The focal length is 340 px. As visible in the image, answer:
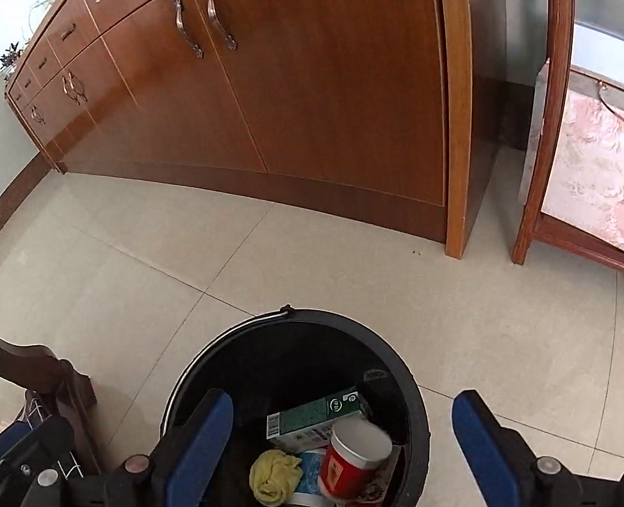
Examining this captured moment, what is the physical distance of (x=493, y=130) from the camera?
582 mm

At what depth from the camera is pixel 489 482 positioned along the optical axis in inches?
2.63

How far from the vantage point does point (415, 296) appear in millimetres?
565

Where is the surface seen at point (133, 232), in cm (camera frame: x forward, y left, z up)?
(95.6, 55.0, 7.9)

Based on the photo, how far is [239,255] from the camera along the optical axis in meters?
0.75

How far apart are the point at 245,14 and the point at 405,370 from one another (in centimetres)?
52.8

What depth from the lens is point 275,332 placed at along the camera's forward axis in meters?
0.32

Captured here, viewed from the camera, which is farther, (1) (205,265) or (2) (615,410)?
(1) (205,265)

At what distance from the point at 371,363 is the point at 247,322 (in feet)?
0.41

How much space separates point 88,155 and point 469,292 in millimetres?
1562

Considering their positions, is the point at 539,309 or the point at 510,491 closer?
the point at 510,491

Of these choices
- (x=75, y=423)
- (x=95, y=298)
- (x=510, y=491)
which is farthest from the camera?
(x=95, y=298)

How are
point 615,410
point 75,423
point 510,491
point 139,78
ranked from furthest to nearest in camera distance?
point 139,78 → point 75,423 → point 615,410 → point 510,491

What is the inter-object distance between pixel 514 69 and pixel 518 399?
2.316ft

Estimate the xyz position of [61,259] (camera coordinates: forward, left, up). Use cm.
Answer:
(104.4, 94.9, 1.6)

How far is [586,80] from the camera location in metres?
0.34

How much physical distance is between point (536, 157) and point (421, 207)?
0.22m

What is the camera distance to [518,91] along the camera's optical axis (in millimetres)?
646

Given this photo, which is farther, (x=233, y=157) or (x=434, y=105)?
(x=233, y=157)

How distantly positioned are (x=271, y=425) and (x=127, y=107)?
886mm

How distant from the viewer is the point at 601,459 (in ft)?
0.96

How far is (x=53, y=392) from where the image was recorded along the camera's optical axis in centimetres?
52.4

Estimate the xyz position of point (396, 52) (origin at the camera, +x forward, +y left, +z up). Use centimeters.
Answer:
(37.5, -9.9, 26.1)
